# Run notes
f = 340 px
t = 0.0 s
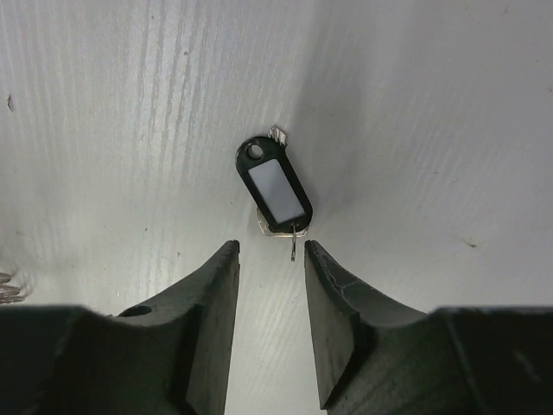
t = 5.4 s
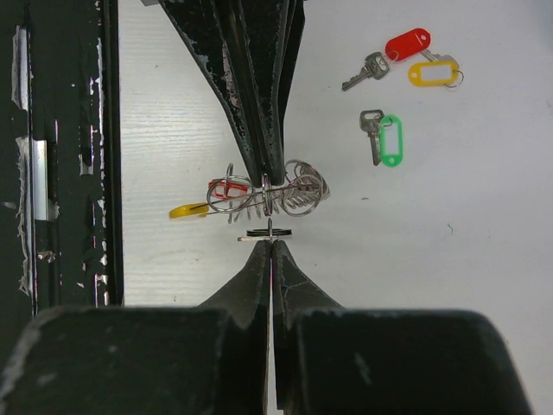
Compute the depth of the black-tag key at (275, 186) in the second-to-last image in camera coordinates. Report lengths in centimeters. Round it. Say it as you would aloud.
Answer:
fifteen centimetres
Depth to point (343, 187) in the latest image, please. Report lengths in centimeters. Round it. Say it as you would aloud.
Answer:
thirty-one centimetres
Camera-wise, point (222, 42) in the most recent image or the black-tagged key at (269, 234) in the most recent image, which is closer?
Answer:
point (222, 42) in the most recent image
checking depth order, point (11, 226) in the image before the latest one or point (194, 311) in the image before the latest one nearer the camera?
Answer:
point (194, 311) in the image before the latest one
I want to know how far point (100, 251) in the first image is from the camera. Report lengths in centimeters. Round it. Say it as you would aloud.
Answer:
eighteen centimetres
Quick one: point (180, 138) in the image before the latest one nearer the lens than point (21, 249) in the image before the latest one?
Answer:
yep
